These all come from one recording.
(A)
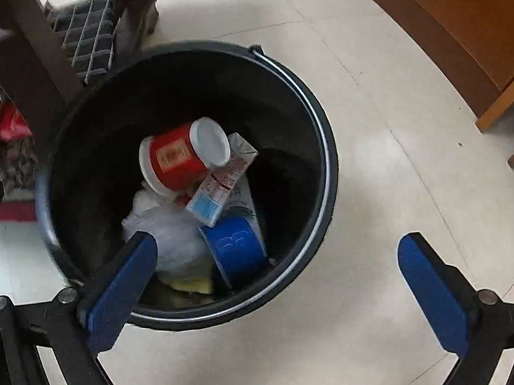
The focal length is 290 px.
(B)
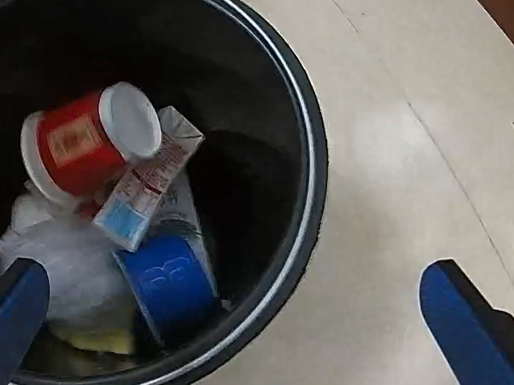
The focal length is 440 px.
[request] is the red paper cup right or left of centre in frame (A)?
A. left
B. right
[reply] A
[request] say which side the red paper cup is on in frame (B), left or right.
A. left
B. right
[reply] A
